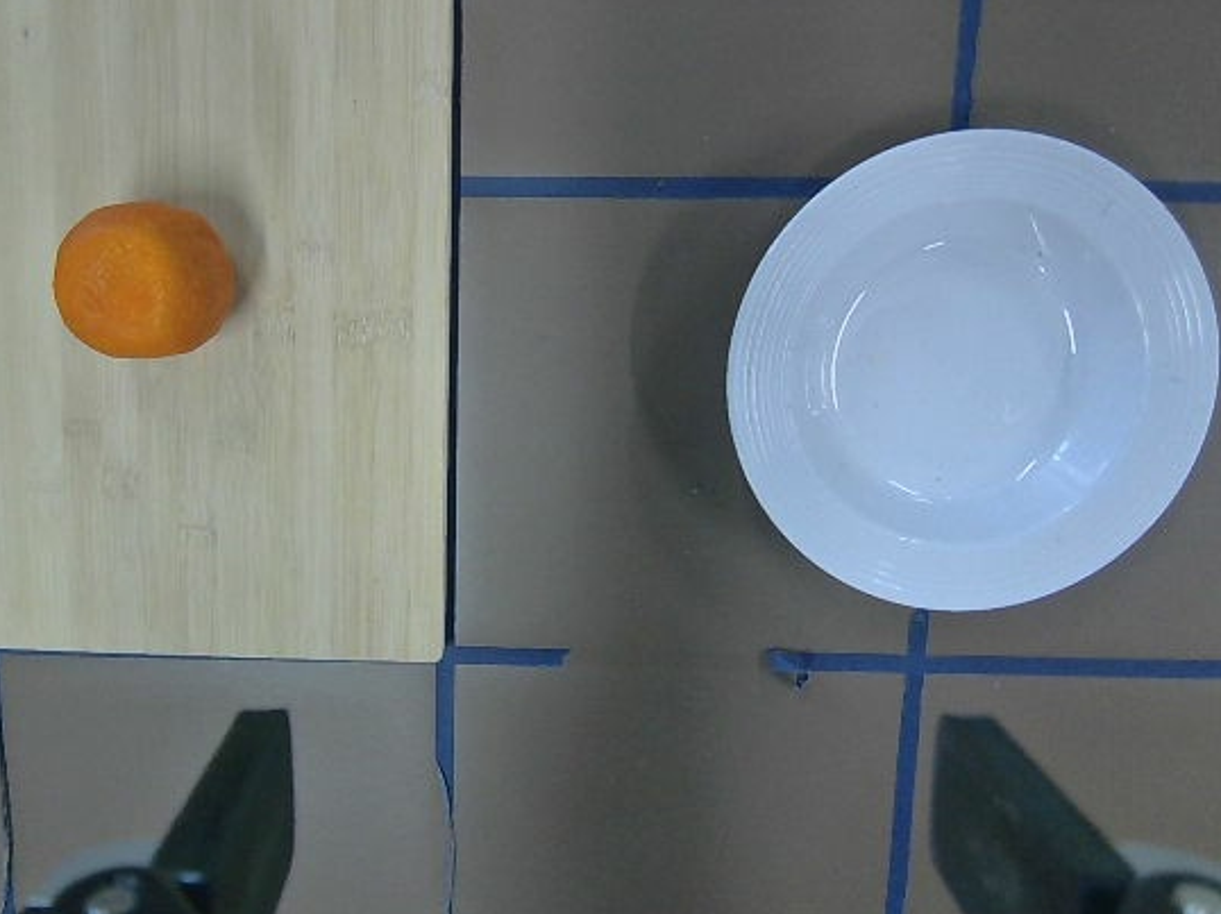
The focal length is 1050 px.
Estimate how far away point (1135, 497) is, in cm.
49.0
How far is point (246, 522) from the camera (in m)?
0.53
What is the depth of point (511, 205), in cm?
50.4
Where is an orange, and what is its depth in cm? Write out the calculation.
Pixel: (146, 277)
Endpoints: (53, 290), (238, 270)
Apparent size = √((238 - 53)² + (290 - 270)²) = 186 px
True size ≈ 8.0 cm
Depth = focal length · true size / apparent size = 1050 · 8.0 / 186 = 45.2 cm
